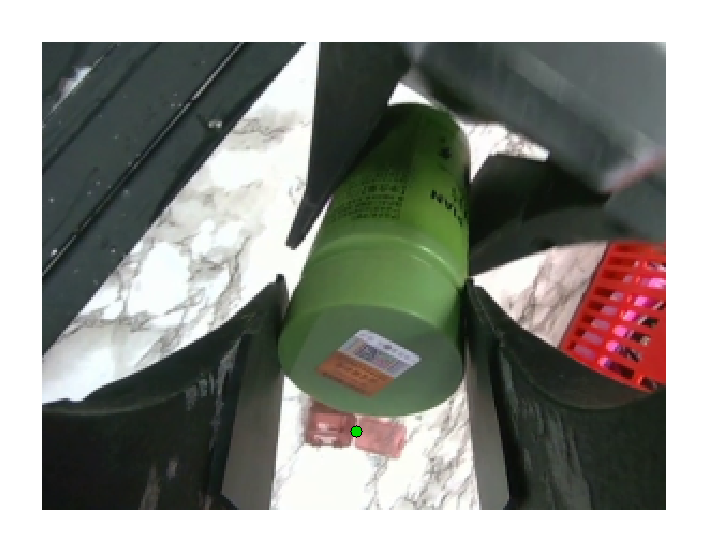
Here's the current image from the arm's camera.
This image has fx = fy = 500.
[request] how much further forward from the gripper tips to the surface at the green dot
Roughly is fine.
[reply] 56 millimetres
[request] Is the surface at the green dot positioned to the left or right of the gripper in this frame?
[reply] Left
